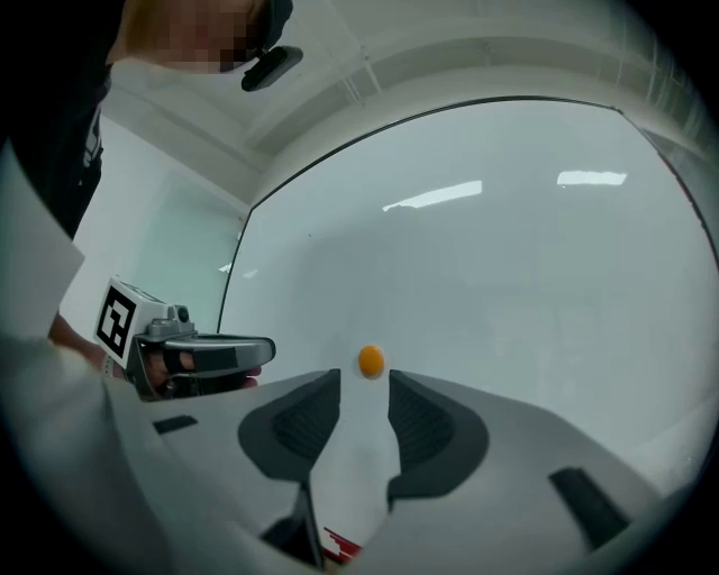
### Say whether the surface at (321, 308) is located less than 20 cm from the camera that shot this.
No

### From where this photo was taken, how far away is the surface at (467, 157)? Roughly is fine. Answer in a sentence.
The camera is separated from the surface at (467, 157) by 18 cm.

### What distance is the surface at (376, 279) from the camera at? Roughly is fine. Answer in a sentence.
The surface at (376, 279) lies at roughly 21 cm from the camera.

### In the actual world, the surface at (321, 308) is how far from the surface at (458, 182)? Roughly is fine. Answer in a sentence.
The distance from the surface at (321, 308) to the surface at (458, 182) is 26 cm.

### distance camera the surface at (433, 175)
Roughly is fine. Tell me briefly.
The surface at (433, 175) is at a depth of 20 cm.

### Estimate, in the real 3D scene, the distance from the surface at (497, 336) to the surface at (433, 175). Roughly is fine. Answer in a sentence.
In the real scene, the surface at (497, 336) and the surface at (433, 175) are separated by 22 cm, point to point.

